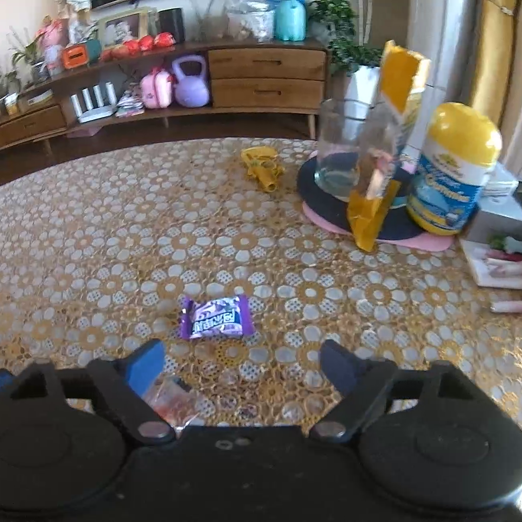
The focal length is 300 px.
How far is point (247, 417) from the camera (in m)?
0.15
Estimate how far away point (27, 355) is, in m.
0.17
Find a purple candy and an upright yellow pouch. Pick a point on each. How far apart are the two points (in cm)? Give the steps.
Purple candy: at (216, 318), depth ≈ 17.9 cm
Upright yellow pouch: at (382, 160), depth ≈ 17.6 cm
Offset in the image plane ≈ 15.0 cm
Depth offset = 17.9 - 17.6 = 0.3 cm
Distance = sqrt(offset in the image plane^2 + depth offset^2) = sqrt(15.0^2 + 0.3^2) = 15.0 cm
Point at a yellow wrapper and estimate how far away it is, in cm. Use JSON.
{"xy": [262, 167], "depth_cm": 28.1}
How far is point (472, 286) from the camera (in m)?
0.19
